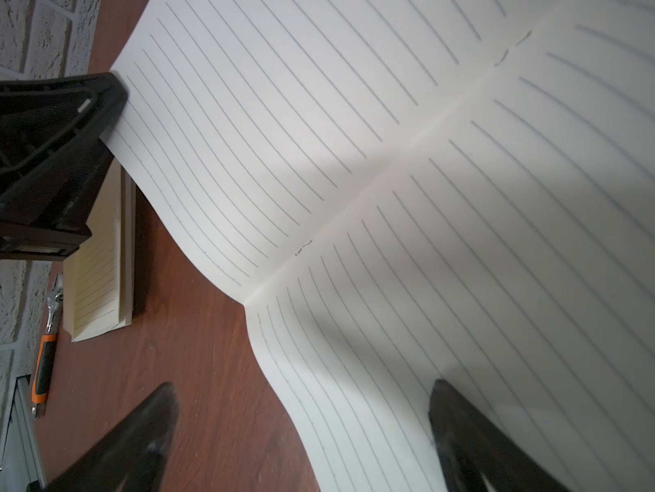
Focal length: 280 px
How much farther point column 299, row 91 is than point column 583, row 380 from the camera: 4cm.
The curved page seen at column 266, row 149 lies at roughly 13cm from the camera.
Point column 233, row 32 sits 12cm from the camera.
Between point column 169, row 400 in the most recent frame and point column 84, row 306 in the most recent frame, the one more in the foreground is point column 169, row 400 in the most recent frame.
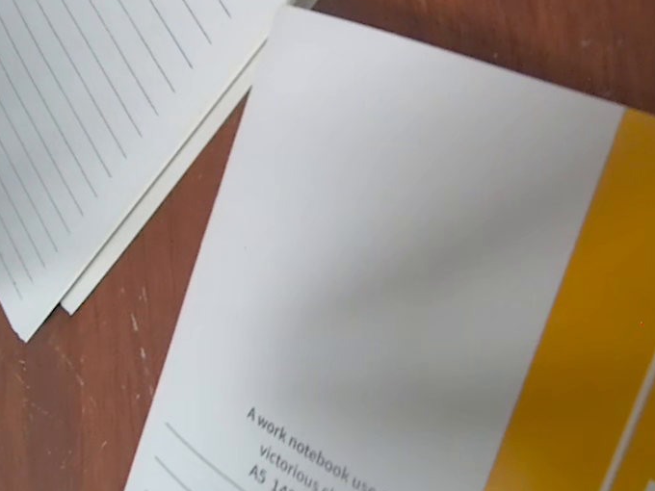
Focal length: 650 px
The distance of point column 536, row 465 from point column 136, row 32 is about 14cm.
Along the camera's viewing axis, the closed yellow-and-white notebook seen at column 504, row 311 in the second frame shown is 11cm out.
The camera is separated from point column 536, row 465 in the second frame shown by 11cm.
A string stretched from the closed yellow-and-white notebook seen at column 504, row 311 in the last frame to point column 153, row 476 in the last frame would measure 11cm.
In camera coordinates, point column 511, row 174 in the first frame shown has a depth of 9cm.
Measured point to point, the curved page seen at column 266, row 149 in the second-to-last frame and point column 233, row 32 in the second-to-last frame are 5cm apart.
